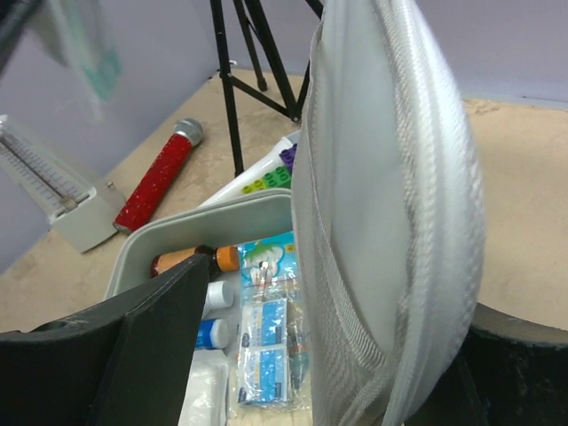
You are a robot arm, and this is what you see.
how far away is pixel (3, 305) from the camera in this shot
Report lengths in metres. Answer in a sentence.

Pixel (3, 305) sits 0.528 metres from the camera.

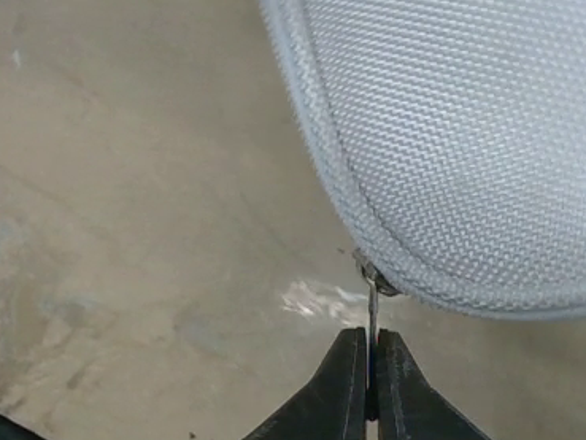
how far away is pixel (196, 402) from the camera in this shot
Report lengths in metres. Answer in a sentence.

Pixel (196, 402) sits 0.236 metres from the camera.

